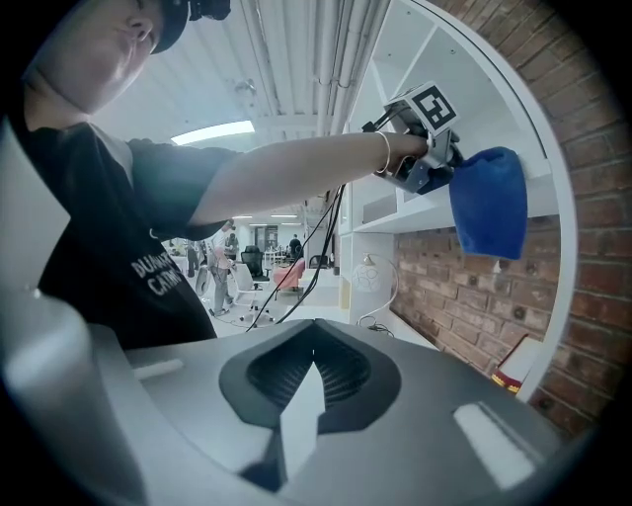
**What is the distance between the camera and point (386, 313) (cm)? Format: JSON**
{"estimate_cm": 75.0}

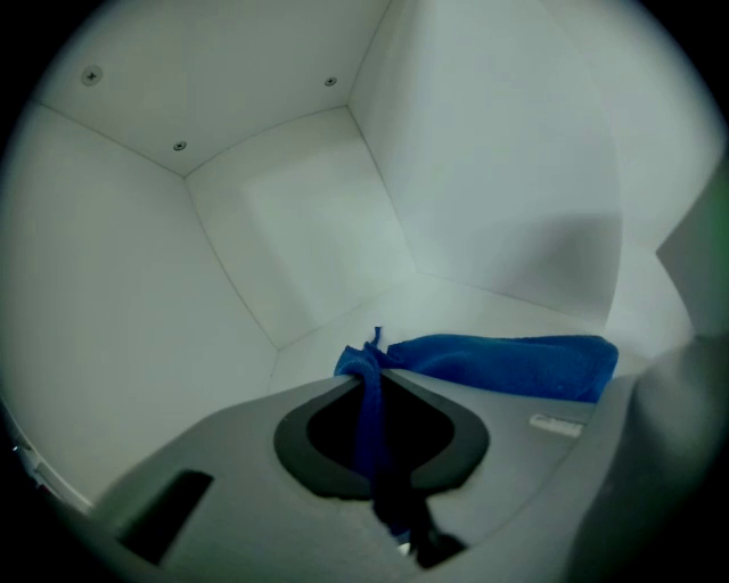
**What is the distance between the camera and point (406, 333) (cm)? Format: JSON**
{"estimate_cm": 17.8}

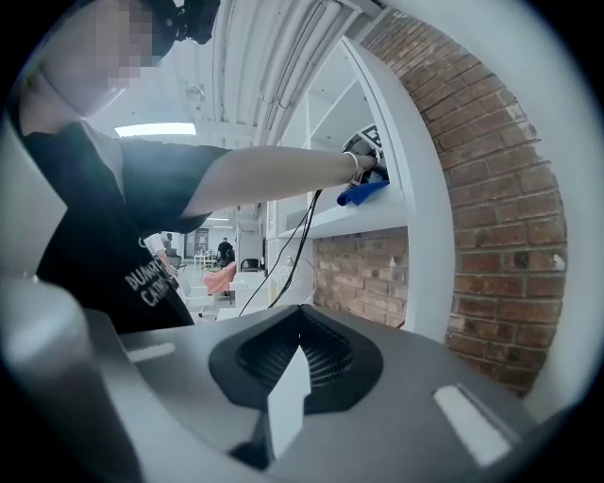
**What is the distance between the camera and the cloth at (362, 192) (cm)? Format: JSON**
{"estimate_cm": 21.3}

